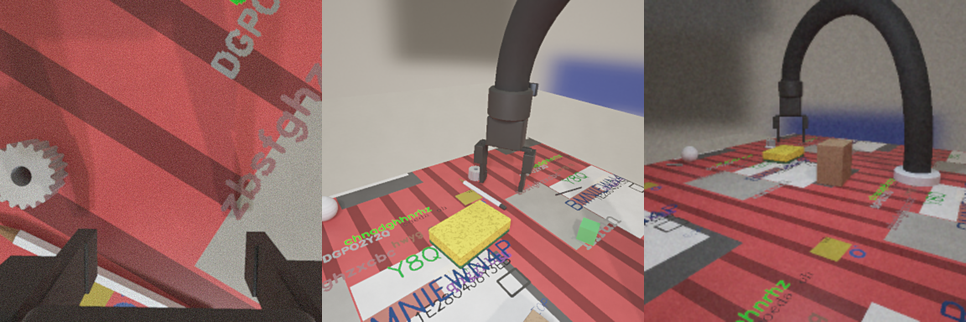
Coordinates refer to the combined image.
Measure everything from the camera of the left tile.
The segment joining the pencil seen at 103,274 and the gear seen at 20,177 has a length of 6.3 cm.
The gear seen at 20,177 is at a depth of 17.2 cm.
The scene depth at the pencil seen at 103,274 is 18.3 cm.
The estimated depth of the spot at 223,13 from the camera is 17.1 cm.
